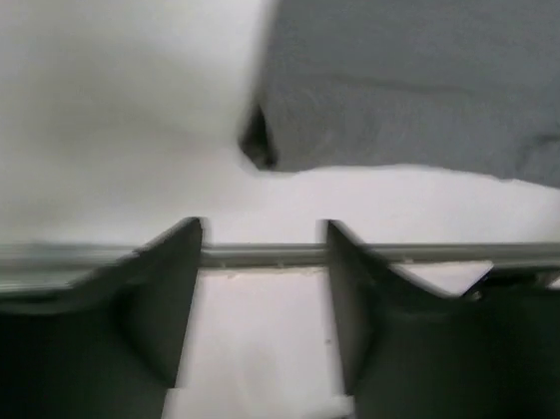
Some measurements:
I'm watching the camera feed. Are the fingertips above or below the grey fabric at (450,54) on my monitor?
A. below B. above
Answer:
A. below
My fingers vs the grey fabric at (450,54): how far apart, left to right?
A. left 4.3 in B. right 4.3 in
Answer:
B. right 4.3 in
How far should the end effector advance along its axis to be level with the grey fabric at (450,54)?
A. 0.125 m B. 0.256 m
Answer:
A. 0.125 m
